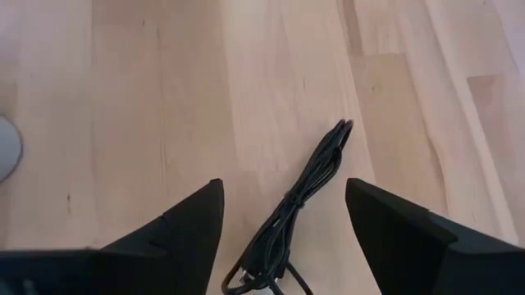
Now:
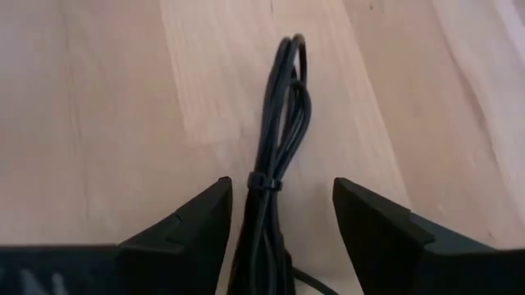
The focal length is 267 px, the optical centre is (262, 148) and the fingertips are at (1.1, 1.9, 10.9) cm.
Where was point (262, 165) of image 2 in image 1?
[298, 189]
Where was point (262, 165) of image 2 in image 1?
[297, 189]
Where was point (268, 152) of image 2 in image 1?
[304, 182]
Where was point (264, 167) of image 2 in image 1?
[298, 190]
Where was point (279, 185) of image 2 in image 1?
[302, 205]
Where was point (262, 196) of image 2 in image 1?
[290, 207]
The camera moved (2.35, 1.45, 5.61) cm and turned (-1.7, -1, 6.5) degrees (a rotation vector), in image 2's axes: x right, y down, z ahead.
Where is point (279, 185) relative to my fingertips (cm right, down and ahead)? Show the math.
In image 1: (302, 205)
Lens distortion: small
Without the rotation = (302, 205) rotated by (1.7, 1, -6.5) degrees = (312, 192)
Disparity in x = 312 - 279 = 33 px
Pixels from centre = 312 - 262 = 50 px
Depth = (focal length × move right - pixels from centre × move ahead) / disparity = (267 × 2.35 - 50 × 5.61) / 33 = (627.45 - 280.5) / 33 = 346.95 / 33 = 10.5 cm
Right of the camera = (x - centre x) × depth / focal length = (279 - 262) × 10.5 / 267 = 0.7 cm
Down from the camera = (y - centre y) × depth / focal length = (185 - 148) × 10.5 / 267 = 1.5 cm
Offset = (right, down, depth) - fingertips = (0.7, 1.5, 10.5) - (1.1, 1.9, 10.9) = (-0.4, -0.4, -0.4) cm
Is that point where the fingertips would close? yes
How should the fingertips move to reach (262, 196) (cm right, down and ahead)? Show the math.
In image 1: (290, 207)
Lens distortion: small
Without the rotation = (290, 207) rotated by (1.7, 1, -6.5) degrees = (301, 195)
Disparity in x = 301 - 262 = 39 px
Pixels from centre = 301 - 262 = 39 px
Depth = (focal length × move right - pixels from centre × move ahead) / disparity = (267 × 2.35 - 39 × 5.61) / 39 = (627.45 - 218.79) / 39 = 408.66 / 39 = 10.5 cm
Right of the camera = (x - centre x) × depth / focal length = (262 - 262) × 10.5 / 267 = 0.0 cm
Down from the camera = (y - centre y) × depth / focal length = (196 - 148) × 10.5 / 267 = 1.9 cm
Offset = (right, down, depth) - fingertips = (0.0, 1.9, 10.5) - (1.1, 1.9, 10.9) = (-1.1, 0.0, -0.4) cm
Is that point where the fingertips would close? yes
